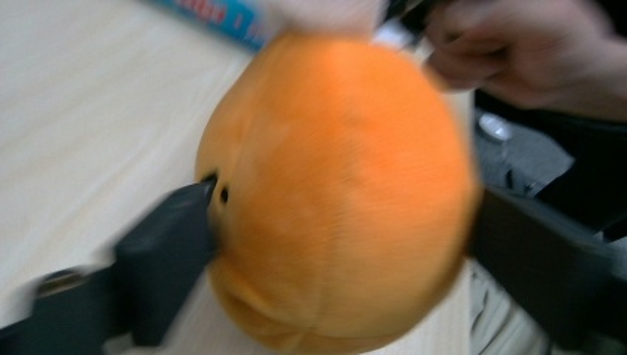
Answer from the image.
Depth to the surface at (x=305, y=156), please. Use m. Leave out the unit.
0.074

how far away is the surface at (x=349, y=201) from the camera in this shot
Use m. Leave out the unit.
0.081

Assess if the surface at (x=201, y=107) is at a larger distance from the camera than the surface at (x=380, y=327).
yes

